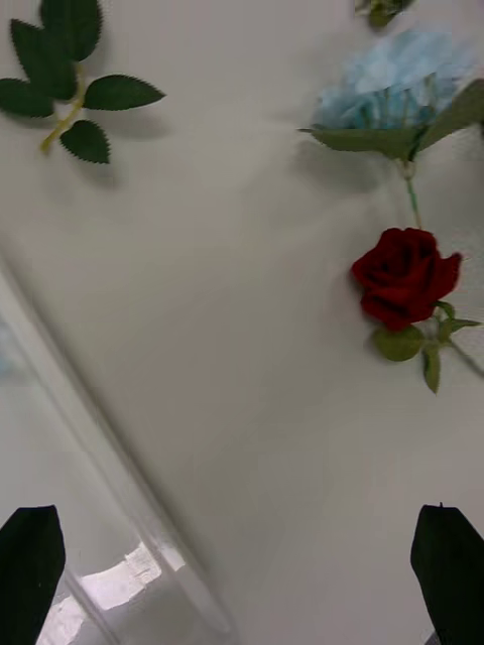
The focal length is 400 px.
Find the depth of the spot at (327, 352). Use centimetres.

37.3 centimetres.

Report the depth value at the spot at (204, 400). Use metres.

0.323 metres.

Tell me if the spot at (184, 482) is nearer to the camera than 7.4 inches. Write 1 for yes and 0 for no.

0

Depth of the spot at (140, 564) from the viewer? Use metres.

0.288 metres.

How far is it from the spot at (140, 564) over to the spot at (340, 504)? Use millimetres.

189 millimetres.

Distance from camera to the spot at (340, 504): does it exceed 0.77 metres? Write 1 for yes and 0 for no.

0

